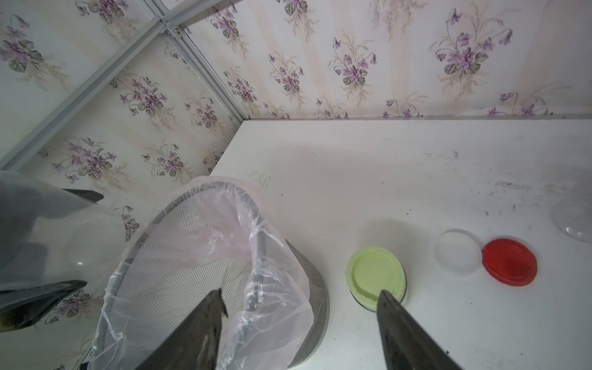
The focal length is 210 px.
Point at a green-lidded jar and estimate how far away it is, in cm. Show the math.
Location: (375, 276)
Endpoints: (348, 288), (403, 267)
Span in the image = sqrt((403 - 348)**2 + (288 - 267)**2) = 59 px
Physical span ~ 8.0 cm
Depth = focal length * physical span / span in the image = 210 * 8.0 / 59 = 28.5 cm
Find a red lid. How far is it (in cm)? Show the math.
Location: (509, 261)
Endpoints: (501, 282), (517, 241)
Span in the image = sqrt((517 - 501)**2 + (282 - 241)**2) = 44 px
Physical span ~ 6.6 cm
Depth = focal length * physical span / span in the image = 210 * 6.6 / 44 = 31.5 cm
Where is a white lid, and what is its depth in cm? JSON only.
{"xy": [458, 250], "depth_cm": 35.1}
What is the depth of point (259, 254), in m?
0.199
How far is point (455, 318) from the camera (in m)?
0.319
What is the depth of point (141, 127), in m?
0.643
